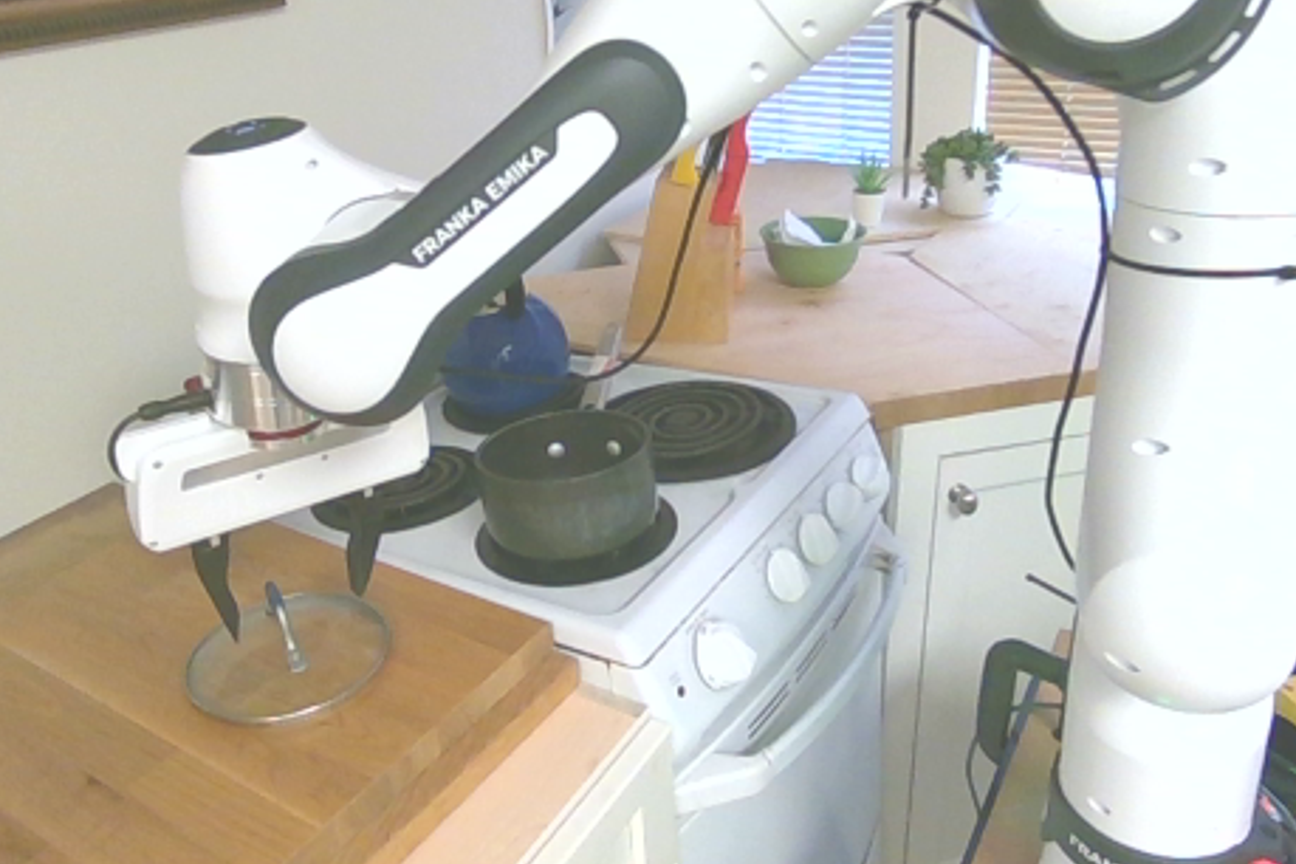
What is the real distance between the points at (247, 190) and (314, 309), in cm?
11.3
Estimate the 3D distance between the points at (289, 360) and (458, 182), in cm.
12.5
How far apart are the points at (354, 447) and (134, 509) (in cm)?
14.3
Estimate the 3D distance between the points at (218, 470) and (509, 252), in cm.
27.9
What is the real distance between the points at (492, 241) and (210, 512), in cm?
29.8
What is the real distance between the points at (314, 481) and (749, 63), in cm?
39.6
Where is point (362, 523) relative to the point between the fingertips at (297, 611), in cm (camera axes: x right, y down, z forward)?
4.9, -6.4, -1.4
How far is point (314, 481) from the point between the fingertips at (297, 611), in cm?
11.7
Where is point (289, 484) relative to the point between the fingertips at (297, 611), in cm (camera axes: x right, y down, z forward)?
1.1, -9.7, -7.0
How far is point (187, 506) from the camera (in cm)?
71.2
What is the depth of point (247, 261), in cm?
64.6
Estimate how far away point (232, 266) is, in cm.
64.8
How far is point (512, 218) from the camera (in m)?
0.54
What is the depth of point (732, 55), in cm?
53.8
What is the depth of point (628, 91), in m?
0.52
